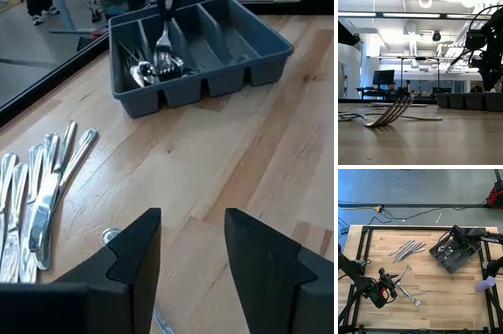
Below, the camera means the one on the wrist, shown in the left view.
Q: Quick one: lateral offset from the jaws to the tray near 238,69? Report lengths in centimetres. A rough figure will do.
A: Probably 8 cm to the right.
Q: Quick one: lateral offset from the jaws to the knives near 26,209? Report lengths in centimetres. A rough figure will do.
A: Probably 16 cm to the left.
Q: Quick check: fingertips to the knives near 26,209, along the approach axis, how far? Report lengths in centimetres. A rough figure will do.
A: The knives near 26,209: 19 cm.
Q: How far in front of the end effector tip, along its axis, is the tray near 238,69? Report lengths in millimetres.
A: 304 mm or so.
